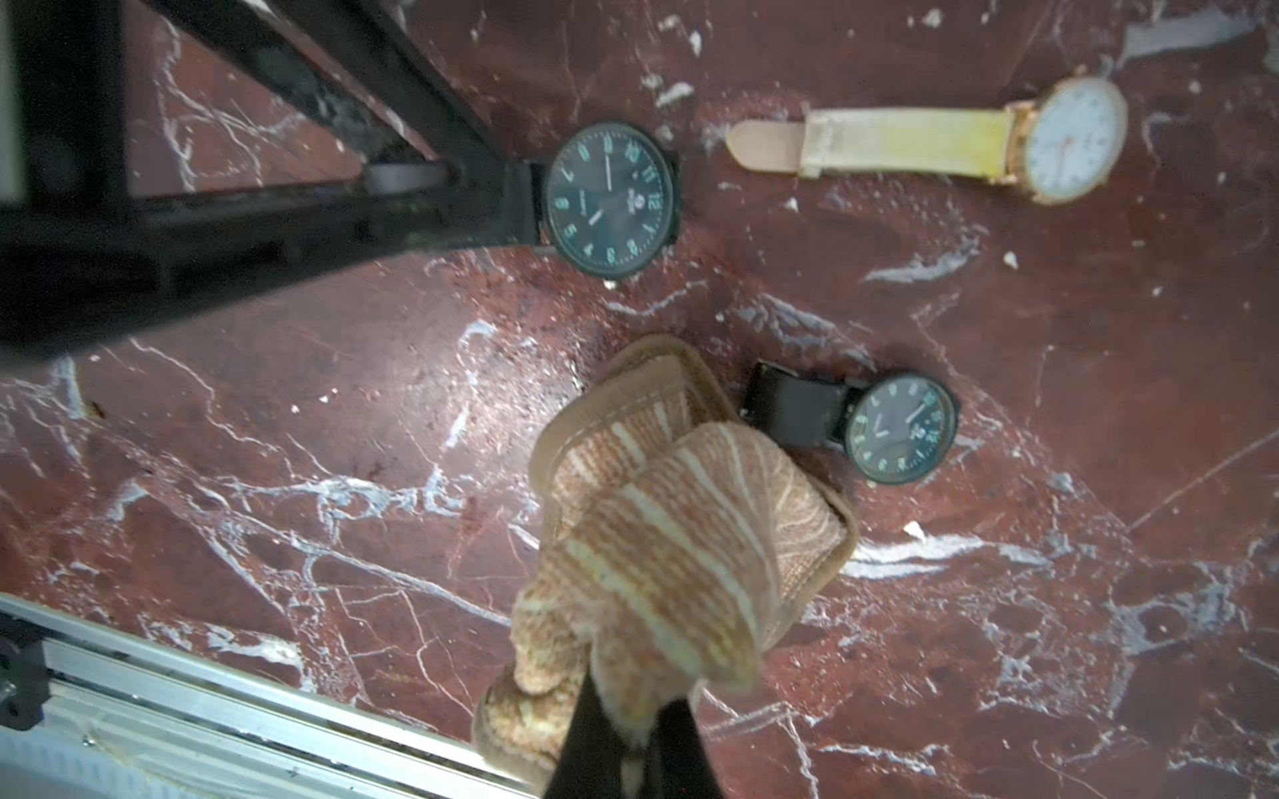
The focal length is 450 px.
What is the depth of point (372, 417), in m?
0.19
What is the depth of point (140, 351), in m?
0.19
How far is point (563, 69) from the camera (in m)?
0.15
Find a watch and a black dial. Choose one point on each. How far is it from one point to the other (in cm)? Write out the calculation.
Watch: at (890, 423), depth ≈ 15.9 cm
Black dial: at (610, 184), depth ≈ 12.6 cm
Offset across the image ≈ 11.7 cm
Depth offset = 15.9 - 12.6 = 3.3 cm
Straight-line distance = √(offset across the image² + depth offset²) = √(11.7² + 3.3²) = 12.2 cm
